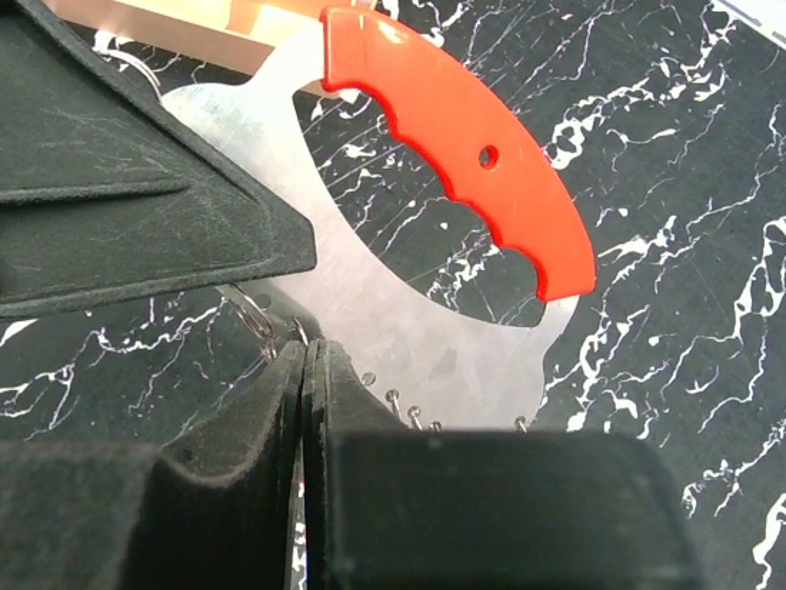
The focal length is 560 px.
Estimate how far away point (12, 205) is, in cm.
11.0
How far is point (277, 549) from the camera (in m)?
0.096
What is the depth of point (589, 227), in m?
0.384
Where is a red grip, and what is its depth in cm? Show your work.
Position in the image: (443, 113)
Edge pixels: (437, 171), (503, 104)
Size in pixels = √((503 - 437)² + (171 - 104)²) = 94 px
Physical size ≈ 2.6 cm
Distance = focal length × physical size / size in pixels = 560 × 2.6 / 94 = 15.5 cm
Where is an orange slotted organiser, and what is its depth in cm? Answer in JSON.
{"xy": [217, 2], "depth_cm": 40.5}
